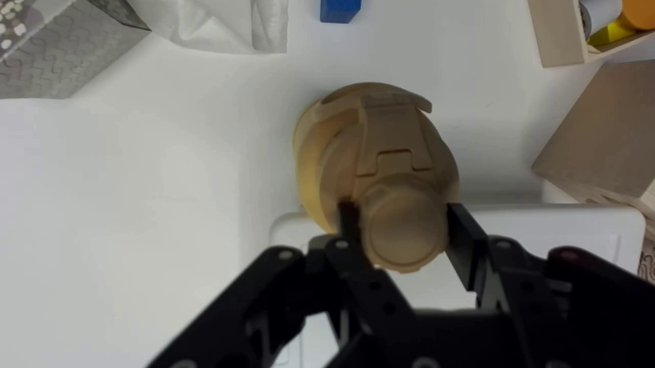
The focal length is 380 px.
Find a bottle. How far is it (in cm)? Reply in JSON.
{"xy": [371, 152], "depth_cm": 16.2}
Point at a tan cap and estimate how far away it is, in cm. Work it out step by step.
Pixel: (403, 211)
Edge pixels: (400, 174), (407, 272)
Span in pixels = √((407 − 400)² + (272 − 174)²) = 98 px
True span ≈ 4.1 cm
Distance from the camera = focal length × true span ÷ span in pixels = 380 × 4.1 ÷ 98 = 15.9 cm
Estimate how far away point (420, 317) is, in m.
0.092
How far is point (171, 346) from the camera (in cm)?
8.4
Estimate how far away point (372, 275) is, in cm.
10.1
